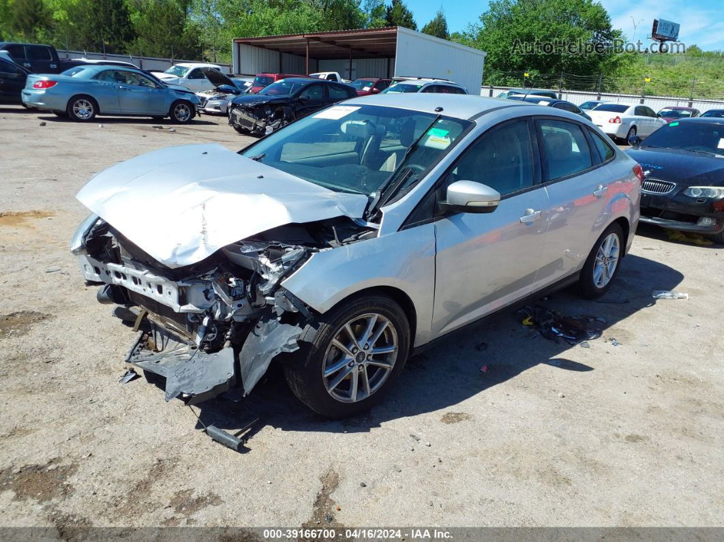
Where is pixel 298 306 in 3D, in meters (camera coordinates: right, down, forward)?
(-0.33, 0.18, 2.92)

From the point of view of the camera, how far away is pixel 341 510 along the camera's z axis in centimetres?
267

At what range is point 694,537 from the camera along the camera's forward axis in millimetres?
2652

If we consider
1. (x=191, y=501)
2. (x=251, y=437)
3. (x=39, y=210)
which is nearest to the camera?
(x=191, y=501)

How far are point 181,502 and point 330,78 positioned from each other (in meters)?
24.7

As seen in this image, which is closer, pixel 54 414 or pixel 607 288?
pixel 54 414

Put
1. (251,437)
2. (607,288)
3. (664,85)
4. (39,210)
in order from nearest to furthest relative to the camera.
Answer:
(251,437)
(607,288)
(39,210)
(664,85)

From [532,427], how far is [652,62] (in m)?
75.1

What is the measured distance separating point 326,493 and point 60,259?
4.02m

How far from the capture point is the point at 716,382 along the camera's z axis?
413cm

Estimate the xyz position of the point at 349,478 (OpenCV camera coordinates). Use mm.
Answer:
(-65, 1067, 2871)

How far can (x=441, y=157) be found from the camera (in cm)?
365

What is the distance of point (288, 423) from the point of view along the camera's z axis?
3.28m

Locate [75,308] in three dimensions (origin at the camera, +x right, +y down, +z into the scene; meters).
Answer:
(-2.30, 0.30, 4.48)

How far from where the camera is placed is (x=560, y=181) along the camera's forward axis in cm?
445

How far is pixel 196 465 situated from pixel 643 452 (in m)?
2.52

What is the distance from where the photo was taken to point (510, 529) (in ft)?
8.63

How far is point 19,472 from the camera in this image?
275 centimetres

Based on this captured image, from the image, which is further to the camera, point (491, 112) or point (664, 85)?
point (664, 85)

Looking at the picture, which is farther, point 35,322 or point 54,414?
point 35,322

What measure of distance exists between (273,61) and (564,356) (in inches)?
1562

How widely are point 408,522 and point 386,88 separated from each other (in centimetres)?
1908

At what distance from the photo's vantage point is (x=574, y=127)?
4895 millimetres
